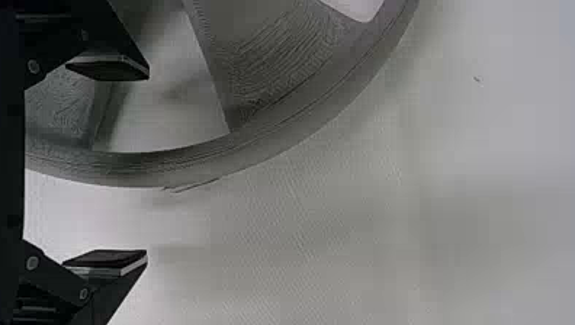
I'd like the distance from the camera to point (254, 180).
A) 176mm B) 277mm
A

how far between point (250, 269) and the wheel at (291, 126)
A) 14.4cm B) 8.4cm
B

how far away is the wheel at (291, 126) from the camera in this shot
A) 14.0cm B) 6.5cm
A

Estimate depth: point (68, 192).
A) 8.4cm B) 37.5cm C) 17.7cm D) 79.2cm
C

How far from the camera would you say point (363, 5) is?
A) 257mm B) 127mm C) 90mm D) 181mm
D

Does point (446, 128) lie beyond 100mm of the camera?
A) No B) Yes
B

